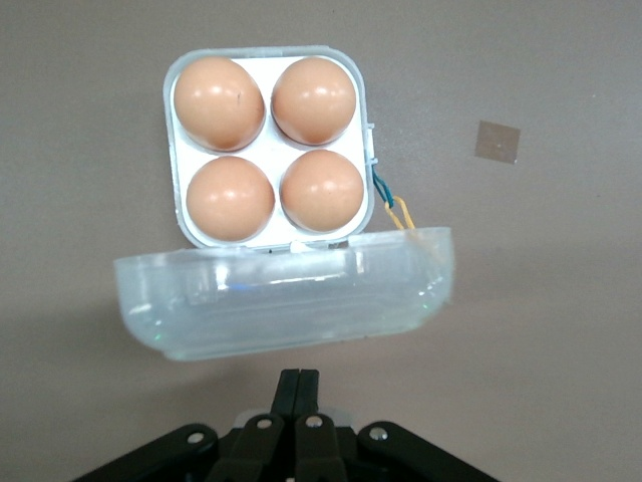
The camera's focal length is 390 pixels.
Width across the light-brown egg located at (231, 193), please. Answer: 4.0 cm.
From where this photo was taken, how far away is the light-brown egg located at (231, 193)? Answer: 17.7 cm.
